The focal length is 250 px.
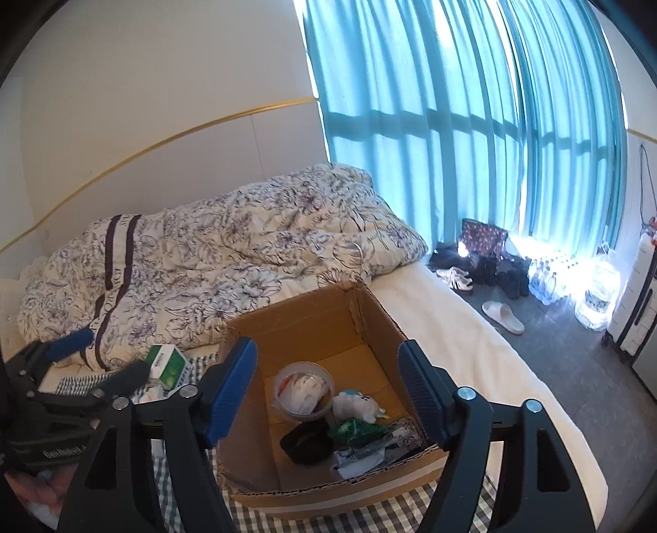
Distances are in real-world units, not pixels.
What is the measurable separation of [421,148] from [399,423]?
1414 millimetres

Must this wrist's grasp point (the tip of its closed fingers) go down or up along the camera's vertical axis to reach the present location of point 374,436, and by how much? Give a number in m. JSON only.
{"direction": "down", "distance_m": 0.163}

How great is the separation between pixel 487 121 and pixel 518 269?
40.19 inches

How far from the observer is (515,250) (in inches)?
58.99

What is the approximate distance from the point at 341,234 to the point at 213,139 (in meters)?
0.870

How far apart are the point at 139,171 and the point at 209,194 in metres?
0.421

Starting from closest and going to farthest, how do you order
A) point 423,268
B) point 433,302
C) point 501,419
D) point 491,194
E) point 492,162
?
point 501,419 → point 433,302 → point 423,268 → point 492,162 → point 491,194

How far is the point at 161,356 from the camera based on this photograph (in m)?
0.414

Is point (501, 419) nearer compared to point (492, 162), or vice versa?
point (501, 419)

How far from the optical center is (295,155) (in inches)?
43.82

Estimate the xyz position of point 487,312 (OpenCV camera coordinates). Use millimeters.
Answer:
(850, 196, 1158)

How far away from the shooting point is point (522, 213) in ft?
5.216

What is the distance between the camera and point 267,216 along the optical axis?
0.701 metres

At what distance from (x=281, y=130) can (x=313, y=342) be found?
3.378 feet

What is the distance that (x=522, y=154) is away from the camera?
4.419ft

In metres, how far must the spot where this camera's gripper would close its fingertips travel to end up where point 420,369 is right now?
0.052

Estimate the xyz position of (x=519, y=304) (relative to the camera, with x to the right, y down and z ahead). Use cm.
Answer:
(112.4, 16.7, 117.8)

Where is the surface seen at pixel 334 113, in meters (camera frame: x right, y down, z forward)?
(0.034, -0.827, 1.104)

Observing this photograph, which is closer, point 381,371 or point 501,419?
point 501,419

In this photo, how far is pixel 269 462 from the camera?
27.0 cm

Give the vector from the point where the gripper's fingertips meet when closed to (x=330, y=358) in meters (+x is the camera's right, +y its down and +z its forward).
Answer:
(0.004, 0.111, 0.304)

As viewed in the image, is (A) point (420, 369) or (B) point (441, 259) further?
(B) point (441, 259)

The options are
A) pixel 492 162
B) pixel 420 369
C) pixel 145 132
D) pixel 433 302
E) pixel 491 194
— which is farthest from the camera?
pixel 491 194

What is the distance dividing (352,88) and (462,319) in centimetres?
122.4

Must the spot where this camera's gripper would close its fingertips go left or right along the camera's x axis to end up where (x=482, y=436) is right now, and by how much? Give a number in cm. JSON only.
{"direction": "right", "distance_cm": 4.5}

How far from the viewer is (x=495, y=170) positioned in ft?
4.621

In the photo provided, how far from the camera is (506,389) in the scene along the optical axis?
296 millimetres
